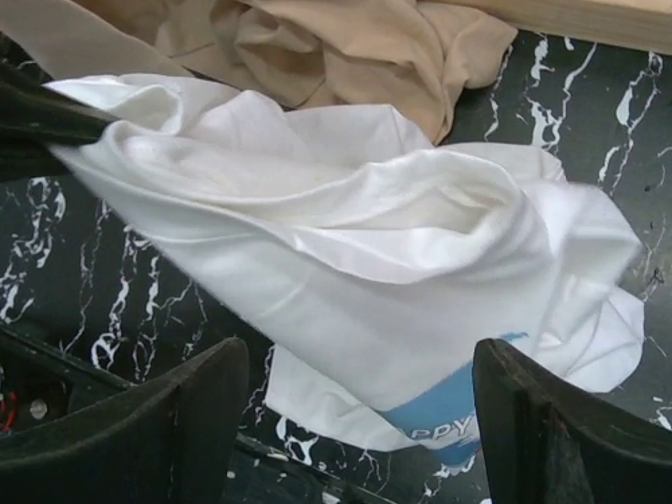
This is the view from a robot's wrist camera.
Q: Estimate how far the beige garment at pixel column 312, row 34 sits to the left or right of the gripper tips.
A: 4.2cm to the left.
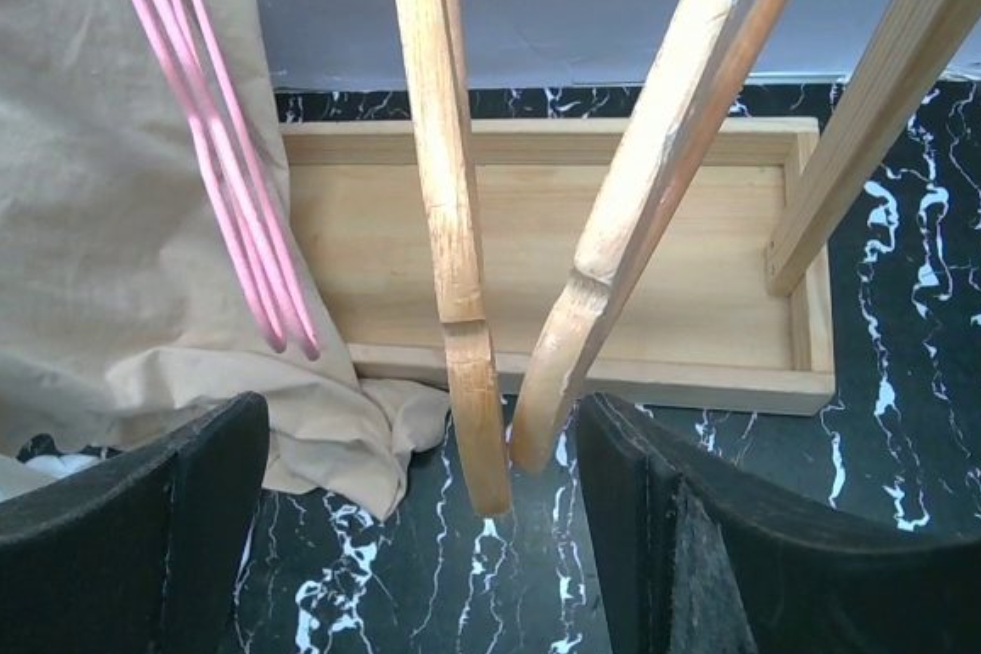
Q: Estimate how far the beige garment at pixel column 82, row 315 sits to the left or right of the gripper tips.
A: 22.8cm to the left.
